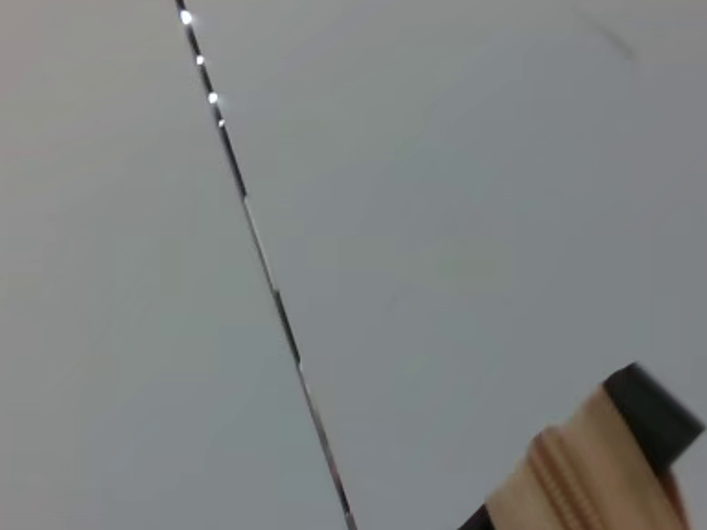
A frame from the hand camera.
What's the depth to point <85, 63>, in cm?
63.7 cm
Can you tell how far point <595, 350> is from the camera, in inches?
25.8 in
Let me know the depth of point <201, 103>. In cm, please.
64.0 cm
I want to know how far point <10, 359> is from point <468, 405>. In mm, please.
263 mm
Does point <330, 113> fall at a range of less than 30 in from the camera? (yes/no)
yes
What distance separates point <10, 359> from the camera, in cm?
63.9 cm
